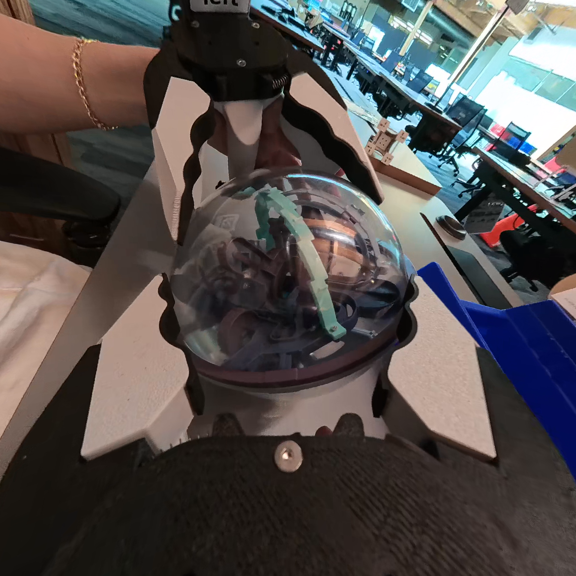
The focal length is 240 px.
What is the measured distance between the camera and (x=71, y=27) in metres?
2.205

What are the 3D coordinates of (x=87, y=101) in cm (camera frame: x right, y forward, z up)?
(-18.1, 21.8, 16.8)

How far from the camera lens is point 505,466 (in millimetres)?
52

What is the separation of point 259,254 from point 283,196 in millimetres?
34

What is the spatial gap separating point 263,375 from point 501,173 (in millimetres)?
2228

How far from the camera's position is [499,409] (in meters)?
0.062

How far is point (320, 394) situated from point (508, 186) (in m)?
2.471

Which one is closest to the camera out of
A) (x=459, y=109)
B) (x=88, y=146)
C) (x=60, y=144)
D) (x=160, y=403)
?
(x=160, y=403)

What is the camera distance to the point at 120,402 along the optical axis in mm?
63

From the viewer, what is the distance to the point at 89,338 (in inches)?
7.10

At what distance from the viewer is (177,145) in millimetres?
131

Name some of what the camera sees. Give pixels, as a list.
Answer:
- dark seam ring (296, 374)

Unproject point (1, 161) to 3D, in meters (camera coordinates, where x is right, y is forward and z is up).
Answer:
(-0.329, 0.277, 0.145)

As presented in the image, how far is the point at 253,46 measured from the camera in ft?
0.521

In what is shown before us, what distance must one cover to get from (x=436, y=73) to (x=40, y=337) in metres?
7.139

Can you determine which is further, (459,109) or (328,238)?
(459,109)

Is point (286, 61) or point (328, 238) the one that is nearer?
point (328, 238)

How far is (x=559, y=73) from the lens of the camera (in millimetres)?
4468
